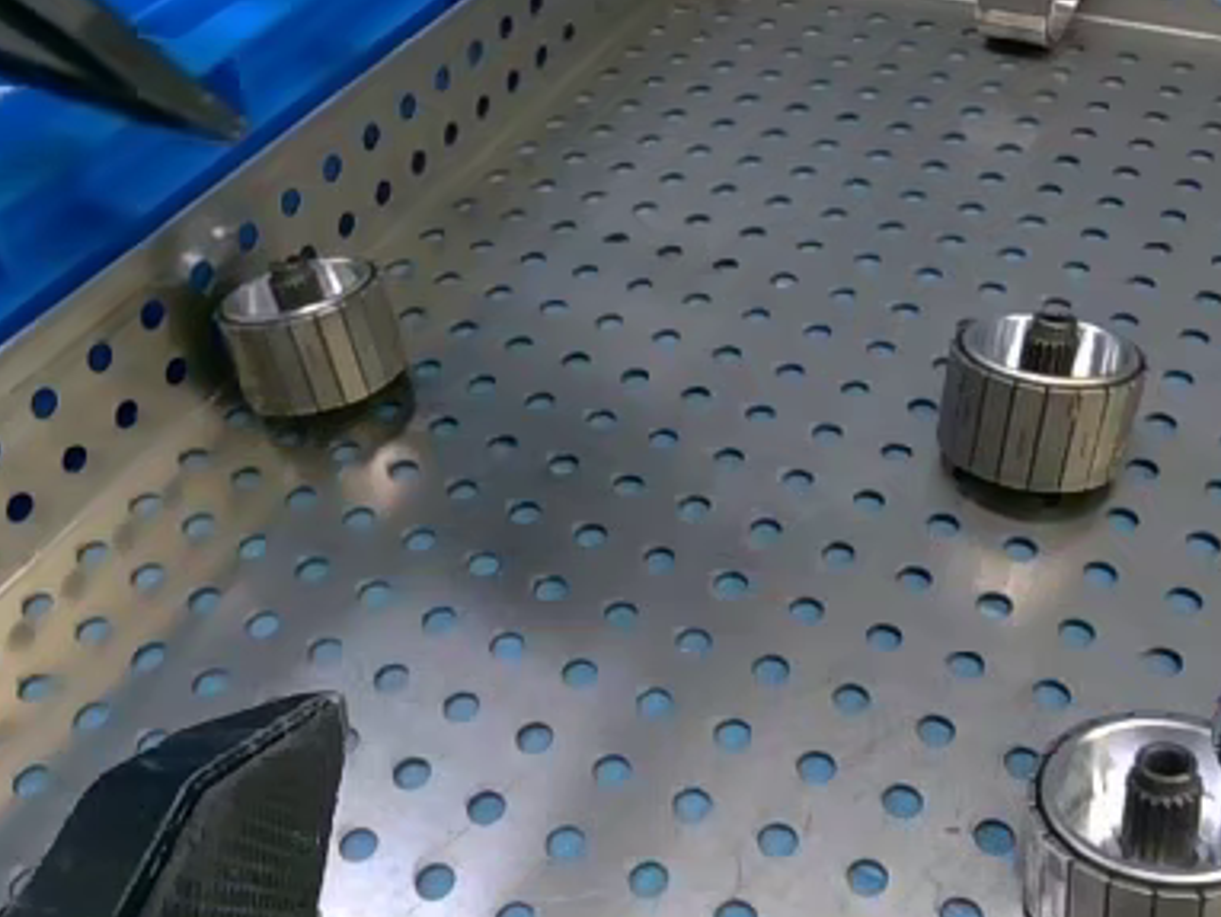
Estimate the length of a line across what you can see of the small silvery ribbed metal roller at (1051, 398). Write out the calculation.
Real size ≈ 3.5 cm
Edges: (947, 373), (1133, 419)
Size in pixels = √((1133 - 947)² + (419 - 373)²) = 192 px
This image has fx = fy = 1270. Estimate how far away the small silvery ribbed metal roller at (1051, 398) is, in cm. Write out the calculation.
Distance from the camera = focal length × real size / size in pixels = 1270 × 3.5 / 192 = 23.2 cm
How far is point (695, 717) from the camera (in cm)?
21.9
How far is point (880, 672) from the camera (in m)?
0.222
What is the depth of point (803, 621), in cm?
23.1
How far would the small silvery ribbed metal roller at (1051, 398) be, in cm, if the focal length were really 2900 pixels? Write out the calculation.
Distance from the camera = focal length × real size / size in pixels = 2900 × 3.5 / 192 = 52.9 cm
